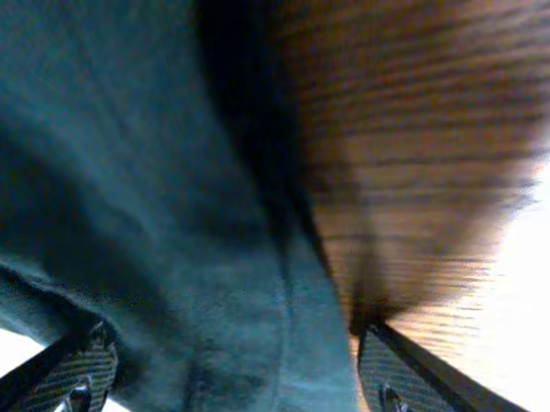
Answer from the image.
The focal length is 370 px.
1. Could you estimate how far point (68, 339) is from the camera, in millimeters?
~74mm
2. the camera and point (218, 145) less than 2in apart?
No
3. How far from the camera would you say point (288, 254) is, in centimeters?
~8.9cm
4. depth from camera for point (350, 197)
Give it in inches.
~3.1in
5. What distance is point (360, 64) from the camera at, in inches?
~2.4in
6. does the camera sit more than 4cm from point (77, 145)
Yes
